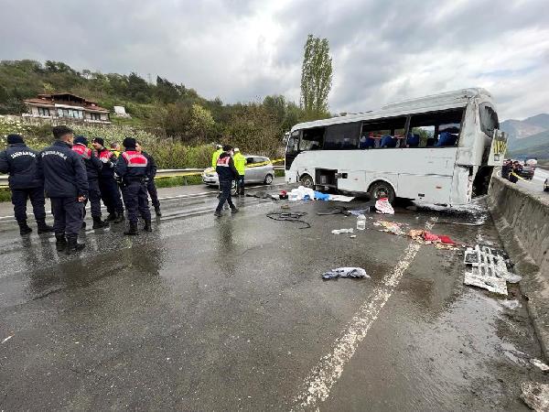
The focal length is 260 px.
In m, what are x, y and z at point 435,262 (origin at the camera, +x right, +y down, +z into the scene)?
(2.74, 0.95, 4.45)

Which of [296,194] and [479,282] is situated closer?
[479,282]

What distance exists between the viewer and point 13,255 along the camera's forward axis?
4.50 meters

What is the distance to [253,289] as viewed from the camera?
3457 mm

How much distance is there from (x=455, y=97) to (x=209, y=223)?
7.09 m

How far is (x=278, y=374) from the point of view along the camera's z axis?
6.94ft

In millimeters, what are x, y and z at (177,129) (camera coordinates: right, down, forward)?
(-14146, -11196, 38500)

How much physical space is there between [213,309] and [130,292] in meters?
1.21

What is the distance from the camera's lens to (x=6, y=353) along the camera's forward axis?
2.32m

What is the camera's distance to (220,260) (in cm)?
440

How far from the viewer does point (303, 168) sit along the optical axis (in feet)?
38.0

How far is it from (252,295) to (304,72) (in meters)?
32.4

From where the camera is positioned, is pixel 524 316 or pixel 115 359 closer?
pixel 115 359

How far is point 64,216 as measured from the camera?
4.86 meters

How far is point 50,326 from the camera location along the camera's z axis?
269cm

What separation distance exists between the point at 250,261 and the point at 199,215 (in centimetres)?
370

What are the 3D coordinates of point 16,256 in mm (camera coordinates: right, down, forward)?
(-4389, 862, 4461)

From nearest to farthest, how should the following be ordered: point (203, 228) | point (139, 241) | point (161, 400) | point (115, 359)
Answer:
point (161, 400), point (115, 359), point (139, 241), point (203, 228)

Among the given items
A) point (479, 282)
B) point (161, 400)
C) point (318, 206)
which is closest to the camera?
point (161, 400)

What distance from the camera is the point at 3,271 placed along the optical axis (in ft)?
12.8

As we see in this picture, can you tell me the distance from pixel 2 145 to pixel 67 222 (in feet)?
47.2

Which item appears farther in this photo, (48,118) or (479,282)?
(48,118)

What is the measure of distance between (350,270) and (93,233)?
541 centimetres
